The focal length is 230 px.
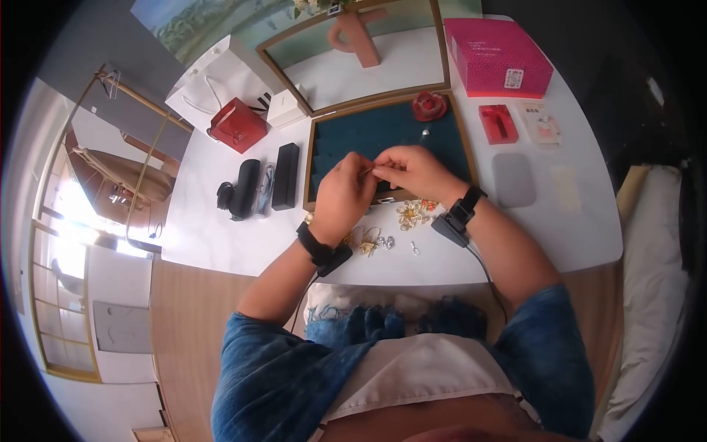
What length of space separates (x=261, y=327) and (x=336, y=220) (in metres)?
0.199

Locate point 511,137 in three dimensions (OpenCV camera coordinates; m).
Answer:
(0.315, -0.165, 0.344)

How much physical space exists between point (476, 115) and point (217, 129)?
0.693 m

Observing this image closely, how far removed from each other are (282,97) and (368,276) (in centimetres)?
56.9

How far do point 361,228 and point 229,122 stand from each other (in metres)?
0.495

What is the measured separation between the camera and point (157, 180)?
82.0cm

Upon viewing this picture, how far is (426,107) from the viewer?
41.4cm

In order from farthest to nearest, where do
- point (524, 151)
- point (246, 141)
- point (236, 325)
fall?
1. point (246, 141)
2. point (524, 151)
3. point (236, 325)

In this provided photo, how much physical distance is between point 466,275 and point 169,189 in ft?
4.356

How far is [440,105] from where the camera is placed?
40.3 centimetres

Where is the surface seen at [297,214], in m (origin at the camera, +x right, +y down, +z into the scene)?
(-0.125, -0.013, 0.510)

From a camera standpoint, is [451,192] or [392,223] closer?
[451,192]

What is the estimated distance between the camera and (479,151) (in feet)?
1.281

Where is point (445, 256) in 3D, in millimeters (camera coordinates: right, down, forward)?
(168, 66, 382)

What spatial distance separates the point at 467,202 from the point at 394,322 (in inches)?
9.12

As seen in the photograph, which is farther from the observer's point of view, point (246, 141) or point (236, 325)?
point (246, 141)

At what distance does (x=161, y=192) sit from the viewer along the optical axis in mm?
883

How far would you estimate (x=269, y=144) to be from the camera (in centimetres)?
62.9

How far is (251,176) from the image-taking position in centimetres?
57.6

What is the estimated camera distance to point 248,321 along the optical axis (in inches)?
11.72

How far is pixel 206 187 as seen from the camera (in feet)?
2.349

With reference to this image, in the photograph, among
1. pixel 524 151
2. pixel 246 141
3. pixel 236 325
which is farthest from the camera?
pixel 246 141

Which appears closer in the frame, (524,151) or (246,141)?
(524,151)
